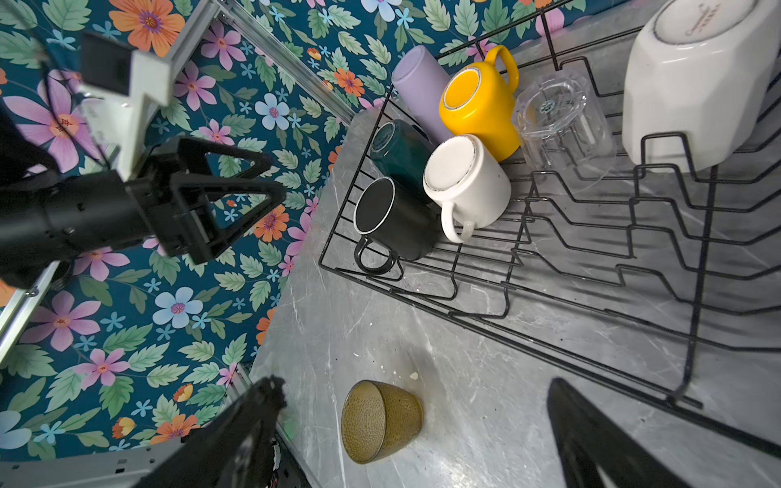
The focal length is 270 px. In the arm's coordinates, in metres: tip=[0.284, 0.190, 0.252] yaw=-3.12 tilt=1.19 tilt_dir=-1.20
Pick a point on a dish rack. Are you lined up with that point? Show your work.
Dish rack: at (684, 316)
Spot straight below the gripper: (576, 413)
Gap right in the picture: about 0.102 m
Gap up in the picture: about 0.061 m
Picture right, in the arm's axes = (cos(yaw), sin(yaw)) = (cos(-3.12), sin(-3.12)) = (-1.000, -0.022)
Picture up, in the arm's axes = (-sin(yaw), cos(yaw)) = (0.022, -1.000)
Move = gap right * picture right + gap up * picture up = 0.102 * (-1.000, -0.022) + 0.061 * (0.022, -1.000) = (-0.101, -0.063) m
New position = tip + move = (0.284, 0.190) + (-0.101, -0.063) = (0.183, 0.127) m
Length of the move = sqrt((-0.101)^2 + (-0.063)^2) = 0.119 m
Lined up (within 0.02 m)? 0.119 >= 0.02, so no
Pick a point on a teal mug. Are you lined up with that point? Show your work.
Teal mug: at (400, 149)
Spot straight below the gripper: (576, 413)
Gap right in the picture: about -0.091 m
Gap up in the picture: about 0.278 m
Picture right, in the arm's axes = (cos(yaw), sin(yaw)) = (cos(-3.12), sin(-3.12)) = (-1.000, -0.022)
Picture up, in the arm's axes = (-sin(yaw), cos(yaw)) = (0.022, -1.000)
Move = gap right * picture right + gap up * picture up = -0.091 * (-1.000, -0.022) + 0.278 * (0.022, -1.000) = (0.097, -0.276) m
New position = tip + move = (0.284, 0.190) + (0.097, -0.276) = (0.381, -0.086) m
Length of the move = sqrt(0.097^2 + (-0.276)^2) = 0.293 m
Lined up (within 0.02 m)? 0.293 >= 0.02, so no
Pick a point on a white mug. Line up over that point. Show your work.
White mug: at (465, 178)
Spot straight below the gripper: (576, 413)
Gap right in the picture: about -0.018 m
Gap up in the picture: about 0.197 m
Picture right, in the arm's axes = (cos(yaw), sin(yaw)) = (cos(-3.12), sin(-3.12)) = (-1.000, -0.022)
Picture up, in the arm's axes = (-sin(yaw), cos(yaw)) = (0.022, -1.000)
Move = gap right * picture right + gap up * picture up = -0.018 * (-1.000, -0.022) + 0.197 * (0.022, -1.000) = (0.022, -0.197) m
New position = tip + move = (0.284, 0.190) + (0.022, -0.197) = (0.306, -0.007) m
Length of the move = sqrt(0.022^2 + (-0.197)^2) = 0.198 m
Lined up before the move (within 0.02 m)? 0.198 >= 0.02, so no
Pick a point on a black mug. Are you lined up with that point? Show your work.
Black mug: at (394, 221)
Spot straight below the gripper: (576, 413)
Gap right in the picture: about -0.119 m
Gap up in the picture: about 0.194 m
Picture right, in the arm's axes = (cos(yaw), sin(yaw)) = (cos(-3.12), sin(-3.12)) = (-1.000, -0.022)
Picture up, in the arm's axes = (-sin(yaw), cos(yaw)) = (0.022, -1.000)
Move = gap right * picture right + gap up * picture up = -0.119 * (-1.000, -0.022) + 0.194 * (0.022, -1.000) = (0.123, -0.191) m
New position = tip + move = (0.284, 0.190) + (0.123, -0.191) = (0.407, -0.001) m
Length of the move = sqrt(0.123^2 + (-0.191)^2) = 0.227 m
Lined up (within 0.02 m)? 0.227 >= 0.02, so no
